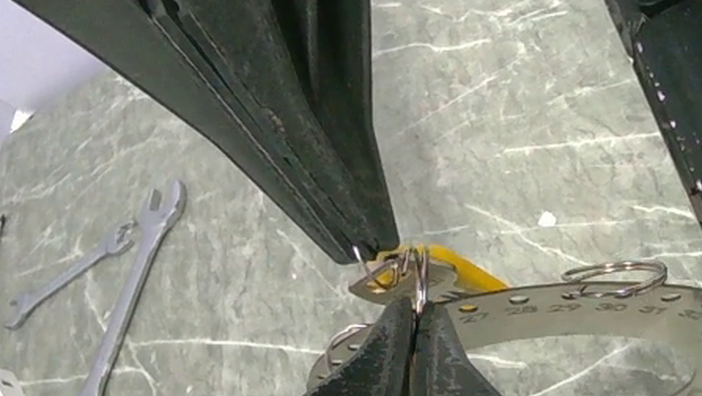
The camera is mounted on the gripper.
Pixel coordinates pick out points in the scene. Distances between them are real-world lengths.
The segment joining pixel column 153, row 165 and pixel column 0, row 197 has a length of 27.4 centimetres.
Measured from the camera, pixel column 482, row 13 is 47.0 centimetres away.
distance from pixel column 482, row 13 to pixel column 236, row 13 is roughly 38.5 centimetres
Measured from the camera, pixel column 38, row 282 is 67.7 centimetres away.
